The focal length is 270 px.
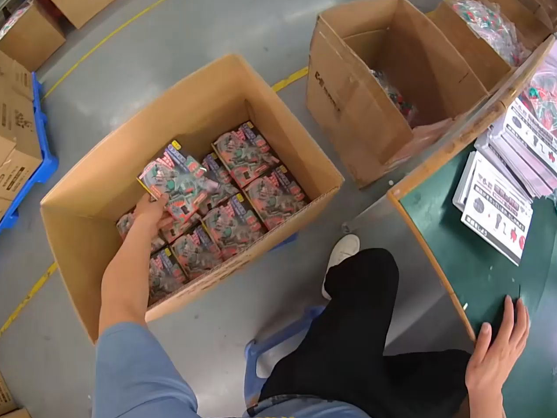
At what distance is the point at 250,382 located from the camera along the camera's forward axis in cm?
71.3

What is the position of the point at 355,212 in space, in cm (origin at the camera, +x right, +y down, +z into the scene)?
(34.1, 1.3, 116.3)

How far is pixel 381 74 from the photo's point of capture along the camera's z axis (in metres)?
1.054

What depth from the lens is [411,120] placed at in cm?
96.7

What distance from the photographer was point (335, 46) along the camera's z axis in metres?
0.655

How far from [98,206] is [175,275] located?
1.055 feet

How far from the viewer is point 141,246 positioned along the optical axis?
47.7 cm

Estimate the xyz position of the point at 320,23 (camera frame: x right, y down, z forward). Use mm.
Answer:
(129, -549, 658)

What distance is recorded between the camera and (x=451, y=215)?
0.317m

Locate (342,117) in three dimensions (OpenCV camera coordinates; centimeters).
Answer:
(21.6, -30.7, 85.6)

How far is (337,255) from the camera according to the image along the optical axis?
105.5 centimetres

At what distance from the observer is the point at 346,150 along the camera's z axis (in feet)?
3.285

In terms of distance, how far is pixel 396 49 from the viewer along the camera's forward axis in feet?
3.017
